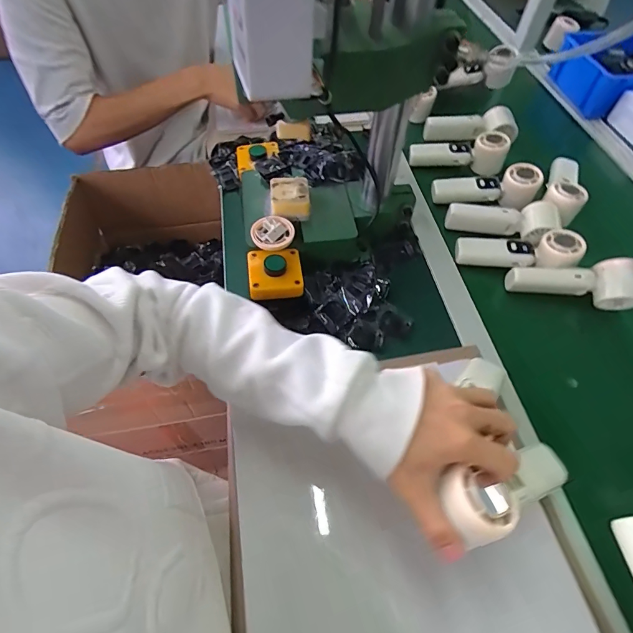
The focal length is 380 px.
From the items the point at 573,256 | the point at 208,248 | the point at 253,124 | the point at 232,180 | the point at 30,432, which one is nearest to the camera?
the point at 30,432

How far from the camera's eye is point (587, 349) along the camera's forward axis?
1.851ft

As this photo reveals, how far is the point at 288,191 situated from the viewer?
536 millimetres

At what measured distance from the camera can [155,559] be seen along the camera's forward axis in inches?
10.76

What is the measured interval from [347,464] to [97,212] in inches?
29.59

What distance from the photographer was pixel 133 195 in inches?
31.71

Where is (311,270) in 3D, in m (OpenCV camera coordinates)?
(-0.007, -0.064, 0.533)

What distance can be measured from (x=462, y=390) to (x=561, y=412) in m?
0.369

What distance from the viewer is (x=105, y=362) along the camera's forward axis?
28.9cm

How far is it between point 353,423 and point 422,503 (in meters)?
0.076

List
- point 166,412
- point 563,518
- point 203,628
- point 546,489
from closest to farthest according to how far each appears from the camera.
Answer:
point 203,628 → point 546,489 → point 563,518 → point 166,412

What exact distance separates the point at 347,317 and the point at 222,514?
0.284 m

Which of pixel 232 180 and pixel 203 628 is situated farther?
pixel 232 180

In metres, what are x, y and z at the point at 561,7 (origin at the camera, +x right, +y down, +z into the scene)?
(0.670, -0.845, 1.050)

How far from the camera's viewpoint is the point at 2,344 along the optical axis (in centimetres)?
21.6

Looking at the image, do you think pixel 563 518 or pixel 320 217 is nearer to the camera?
pixel 563 518

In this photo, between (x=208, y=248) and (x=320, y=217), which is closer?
(x=320, y=217)

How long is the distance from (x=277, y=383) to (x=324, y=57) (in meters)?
0.286

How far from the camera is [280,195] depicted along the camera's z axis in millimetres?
535

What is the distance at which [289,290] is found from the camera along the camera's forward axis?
486mm

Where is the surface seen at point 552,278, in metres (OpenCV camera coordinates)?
(0.317, -0.051, 0.515)

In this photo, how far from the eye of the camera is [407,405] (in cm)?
30.0

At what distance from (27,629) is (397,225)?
1.819 ft
